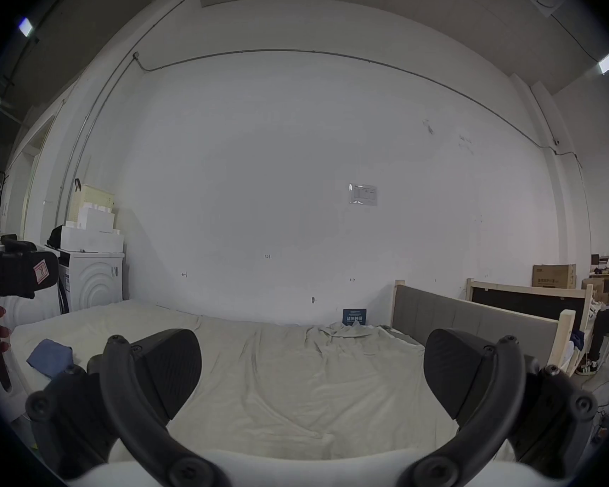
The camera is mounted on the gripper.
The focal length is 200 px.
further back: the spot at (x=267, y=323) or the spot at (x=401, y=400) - The spot at (x=267, y=323).
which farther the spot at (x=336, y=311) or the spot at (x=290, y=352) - The spot at (x=336, y=311).
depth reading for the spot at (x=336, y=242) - 1.4 m.
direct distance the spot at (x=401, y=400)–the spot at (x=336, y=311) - 0.9 m.
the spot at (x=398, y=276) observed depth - 1.4 m.
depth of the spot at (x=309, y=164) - 1.4 m.
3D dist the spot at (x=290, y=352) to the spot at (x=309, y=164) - 1.3 m.
